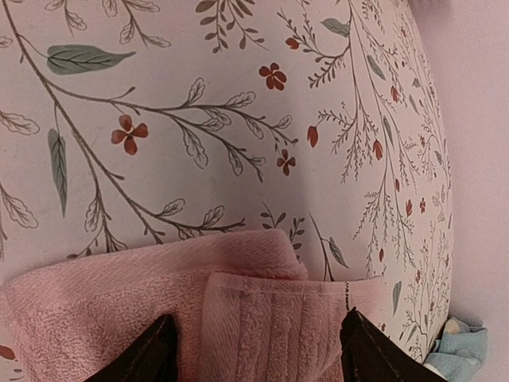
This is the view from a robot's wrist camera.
Which half of the frame is the better place to drop a tool that must not touch the part of the blue towel at column 456, row 350, left or right? Return JSON.

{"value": "left"}

If the blue towel at column 456, row 350 were pushed sideways toward the image's nearest edge, would it go right or left? Return JSON.

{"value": "right"}

